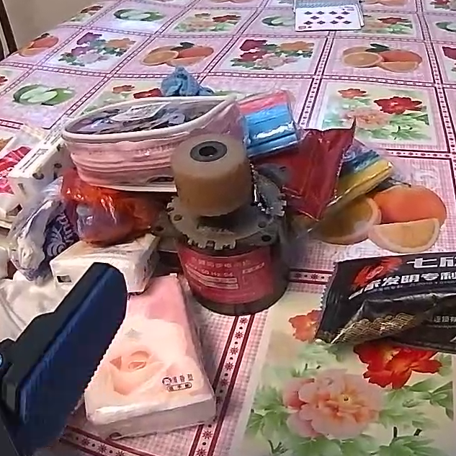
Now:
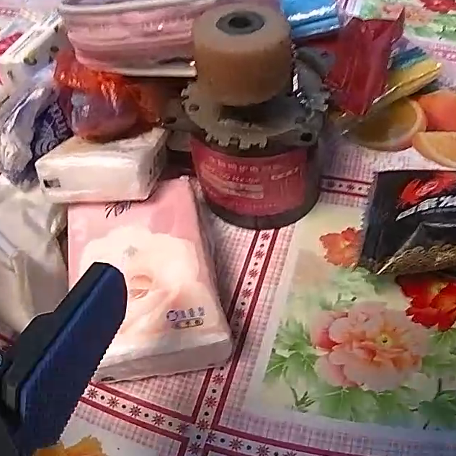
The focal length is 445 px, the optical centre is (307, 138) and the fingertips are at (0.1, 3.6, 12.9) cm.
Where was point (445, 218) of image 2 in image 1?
[385, 295]
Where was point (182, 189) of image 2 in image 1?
[172, 283]
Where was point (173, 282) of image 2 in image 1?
[167, 357]
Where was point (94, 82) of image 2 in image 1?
[95, 196]
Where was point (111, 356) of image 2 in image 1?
[117, 411]
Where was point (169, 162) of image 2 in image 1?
[160, 262]
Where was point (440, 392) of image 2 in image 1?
[396, 438]
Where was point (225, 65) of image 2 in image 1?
[197, 186]
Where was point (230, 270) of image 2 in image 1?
[215, 348]
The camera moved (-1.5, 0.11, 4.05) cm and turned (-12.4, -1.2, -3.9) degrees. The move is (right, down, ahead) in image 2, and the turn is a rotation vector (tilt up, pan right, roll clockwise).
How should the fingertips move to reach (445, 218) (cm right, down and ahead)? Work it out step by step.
Match in image 1: (385, 295)
Lens distortion: large, but it has little effect on this depth
Without the rotation = (385, 295) rotated by (12.4, 1.2, 3.9) degrees = (383, 198)
Parallax in x = 383 − 445 = -62 px
Pixels from centre = 383 − 307 = 76 px
Depth = (focal length × move right − pixels from centre × move ahead) / parallax = (445 × (-1.5) − 76 × 4.05) / (-62) = (-667.5 − 307.8) / (-62) = -975.3 / (-62) = 15.7 cm
Right of the camera ≈ 5.1 cm
Down from the camera ≈ 3.0 cm
From the fingertips = (right, down, depth) − fingertips = (5.1, 3.0, 15.7) − (0.1, 3.6, 12.9) = (5.0, -0.6, 2.8) cm
Between the fingers? no
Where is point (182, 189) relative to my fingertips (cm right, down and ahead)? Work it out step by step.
Match in image 1: (172, 283)
Lens distortion: too large to triangulate
Depth by eye ≈ 17.7 cm
Right of the camera = (x − centre x) × depth / focal length = (182 − 307) × 17.7 / 445 = -5.0 cm
Down from the camera = (y − centre y) × depth / focal length = (189 − 138) × 17.7 / 445 = 2.0 cm
From the fingertips = (right, down, depth) − fingertips = (-5.0, 2.0, 17.7) − (0.1, 3.6, 12.9) = (-5.1, -1.6, 4.8) cm
Between the fingers? no
